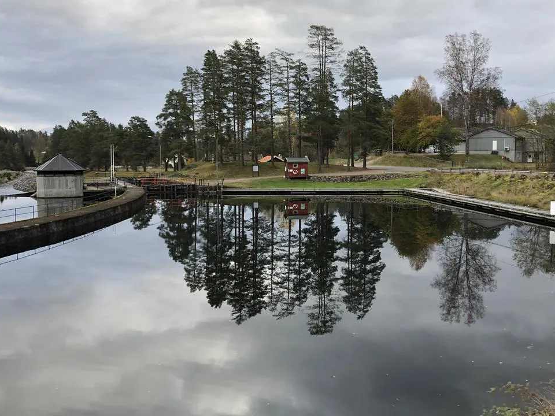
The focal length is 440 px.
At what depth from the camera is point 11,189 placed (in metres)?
71.1

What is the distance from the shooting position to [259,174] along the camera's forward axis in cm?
6474

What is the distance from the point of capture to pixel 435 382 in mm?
8912

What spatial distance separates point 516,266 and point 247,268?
11.3 meters

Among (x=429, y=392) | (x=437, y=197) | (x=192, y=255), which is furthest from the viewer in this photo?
(x=437, y=197)

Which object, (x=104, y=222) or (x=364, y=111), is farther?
(x=364, y=111)

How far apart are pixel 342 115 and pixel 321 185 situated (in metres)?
11.2

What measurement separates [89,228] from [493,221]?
2706cm

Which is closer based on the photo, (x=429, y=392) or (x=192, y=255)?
(x=429, y=392)

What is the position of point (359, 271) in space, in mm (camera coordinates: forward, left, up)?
(18013, -3324, -2569)

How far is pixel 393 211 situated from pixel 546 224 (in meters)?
11.5

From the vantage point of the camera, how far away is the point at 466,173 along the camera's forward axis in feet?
167

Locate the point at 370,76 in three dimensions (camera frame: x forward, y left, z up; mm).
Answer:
(61180, -12810, 18150)

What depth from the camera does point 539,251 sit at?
69.0 feet

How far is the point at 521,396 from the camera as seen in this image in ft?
27.1

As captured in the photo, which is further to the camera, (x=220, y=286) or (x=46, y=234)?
(x=46, y=234)

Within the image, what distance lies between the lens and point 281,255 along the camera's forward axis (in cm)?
2119

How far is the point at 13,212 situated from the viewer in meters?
35.9

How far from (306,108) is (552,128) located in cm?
3100

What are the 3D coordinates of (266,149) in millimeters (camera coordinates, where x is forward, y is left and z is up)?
(61563, 1550, 8120)

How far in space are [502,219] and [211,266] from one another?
73.2ft

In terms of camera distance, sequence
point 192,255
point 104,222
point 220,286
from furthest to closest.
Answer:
point 104,222
point 192,255
point 220,286

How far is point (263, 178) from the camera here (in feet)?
200
